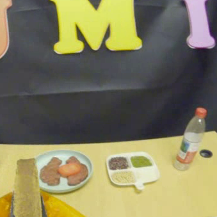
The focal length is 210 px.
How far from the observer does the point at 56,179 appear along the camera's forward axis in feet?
1.852

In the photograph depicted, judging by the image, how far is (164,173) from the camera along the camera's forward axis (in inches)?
25.08

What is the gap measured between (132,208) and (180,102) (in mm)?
625

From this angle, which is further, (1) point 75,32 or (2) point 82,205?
(1) point 75,32

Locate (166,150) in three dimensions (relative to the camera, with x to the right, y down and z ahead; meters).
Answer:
(0.235, 0.179, 0.771)

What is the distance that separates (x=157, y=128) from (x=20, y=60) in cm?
70.7

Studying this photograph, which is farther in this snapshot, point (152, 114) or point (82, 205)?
point (152, 114)

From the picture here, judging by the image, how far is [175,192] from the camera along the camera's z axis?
1.805 ft

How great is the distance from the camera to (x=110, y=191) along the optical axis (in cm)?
56.0

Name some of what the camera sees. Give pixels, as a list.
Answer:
- brown bread slice (27,204)

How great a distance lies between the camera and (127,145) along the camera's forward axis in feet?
2.608

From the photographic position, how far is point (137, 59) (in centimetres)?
83.8

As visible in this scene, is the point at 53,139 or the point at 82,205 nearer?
the point at 82,205

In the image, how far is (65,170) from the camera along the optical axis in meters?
0.597

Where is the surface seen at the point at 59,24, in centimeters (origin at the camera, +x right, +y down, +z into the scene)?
(-16.6, -37.4, 72.0)

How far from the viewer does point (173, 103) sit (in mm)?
945

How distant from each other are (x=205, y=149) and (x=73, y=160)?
531mm

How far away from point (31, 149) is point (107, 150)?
29.0cm
